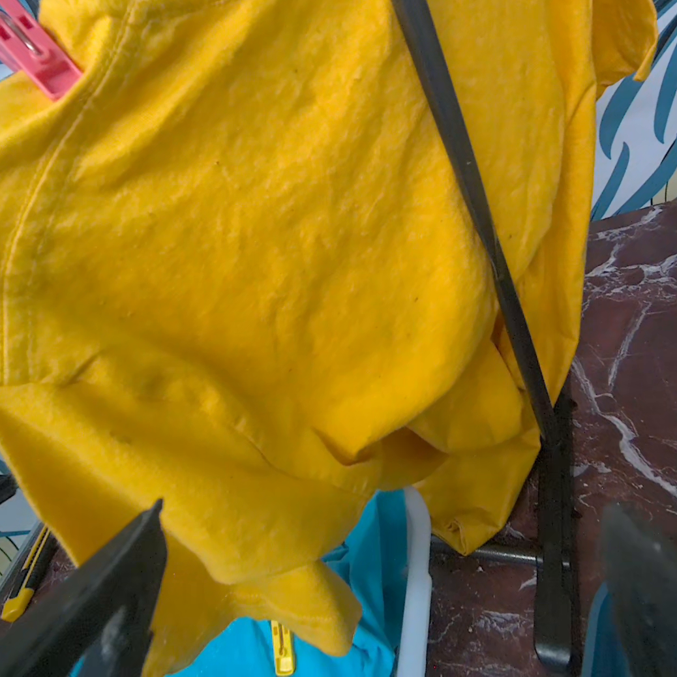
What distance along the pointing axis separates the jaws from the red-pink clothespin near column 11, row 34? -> About 0.090 metres
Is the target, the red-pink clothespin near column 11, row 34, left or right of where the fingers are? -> Left
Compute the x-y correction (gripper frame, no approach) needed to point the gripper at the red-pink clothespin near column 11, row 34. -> Left by 0.116 metres, up by 0.091 metres
